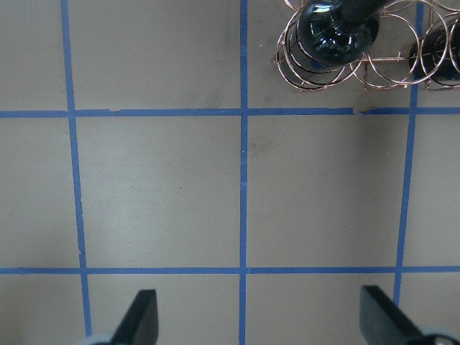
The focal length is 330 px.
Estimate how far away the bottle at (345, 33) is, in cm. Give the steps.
Actual size ≈ 6.7 cm
Edges: (298, 33), (376, 33)
Size in pixels = 376 − 298 = 78 px
Distance from the camera = focal length × actual size / size in pixels = 330 × 6.7 / 78 = 28.3 cm
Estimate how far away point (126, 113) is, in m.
0.470
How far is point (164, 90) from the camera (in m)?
0.464
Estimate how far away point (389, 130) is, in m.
0.472
